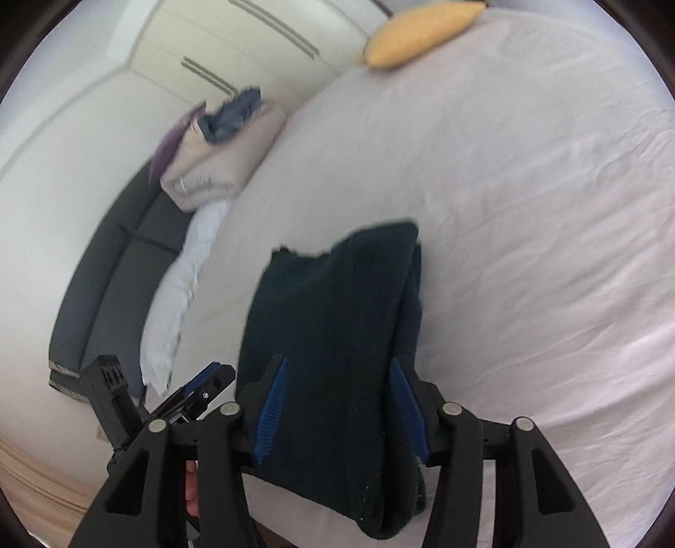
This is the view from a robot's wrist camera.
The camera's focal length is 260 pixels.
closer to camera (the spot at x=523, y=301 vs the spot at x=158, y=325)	spot at x=523, y=301
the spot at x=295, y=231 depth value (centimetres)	57.5
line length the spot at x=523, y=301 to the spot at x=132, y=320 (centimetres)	167.4
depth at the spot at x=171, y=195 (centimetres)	141.6
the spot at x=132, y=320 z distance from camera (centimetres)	115.6
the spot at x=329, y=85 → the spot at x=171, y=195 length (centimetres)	125.0
